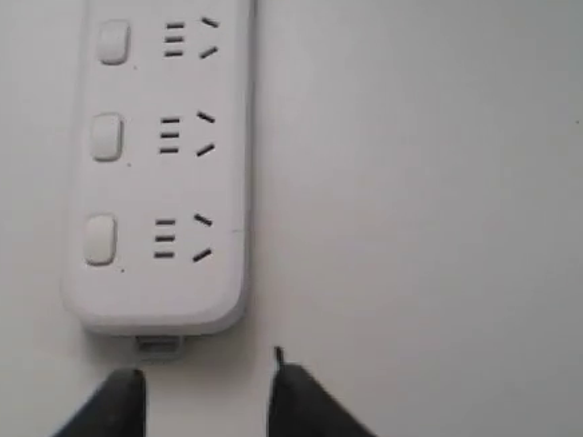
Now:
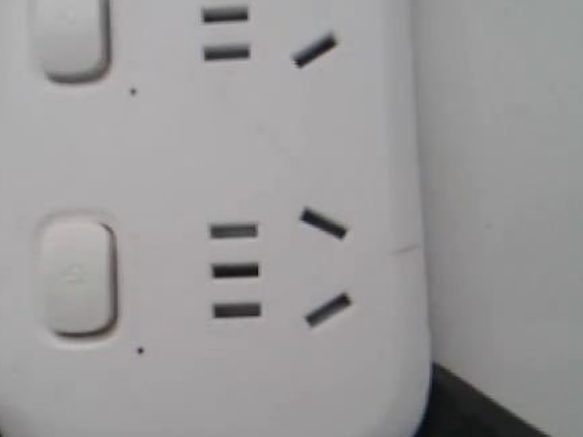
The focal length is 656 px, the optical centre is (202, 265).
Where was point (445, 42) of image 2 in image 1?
[283, 185]
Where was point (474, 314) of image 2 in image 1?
[270, 310]
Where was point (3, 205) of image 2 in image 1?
[67, 216]
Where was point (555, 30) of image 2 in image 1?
[334, 188]
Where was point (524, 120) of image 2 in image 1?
[311, 226]
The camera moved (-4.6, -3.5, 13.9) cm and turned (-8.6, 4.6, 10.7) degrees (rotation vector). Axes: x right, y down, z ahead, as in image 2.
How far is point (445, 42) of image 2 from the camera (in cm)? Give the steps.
Same point in image 1: (283, 185)
Lens distortion: small
With the camera's turn undone = (283, 185) rotated by (8.6, -4.6, -10.7) degrees = (206, 74)
Shift in x = 206 − 445 = -239 px
Pixels from centre = 206 − 202 = 4 px
Depth = (focal length × move right − pixels from centre × move ahead) ÷ shift = (656 × (-4.6) − 4 × 13.9) ÷ (-239) = (-3017.6 − 55.6) ÷ (-239) = -3073.2 ÷ (-239) = 12.9 cm
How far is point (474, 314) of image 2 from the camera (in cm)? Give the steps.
Same point in image 1: (270, 310)
Lens distortion: small
With the camera's turn undone = (270, 310) rotated by (8.6, -4.6, -10.7) degrees = (215, 203)
Shift in x = 215 − 474 = -259 px
Pixels from centre = 215 − 202 = 13 px
Depth = (focal length × move right − pixels from centre × move ahead) ÷ shift = (656 × (-4.6) − 13 × 13.9) ÷ (-259) = (-3017.6 − 180.7) ÷ (-259) = -3198.3 ÷ (-259) = 12.3 cm
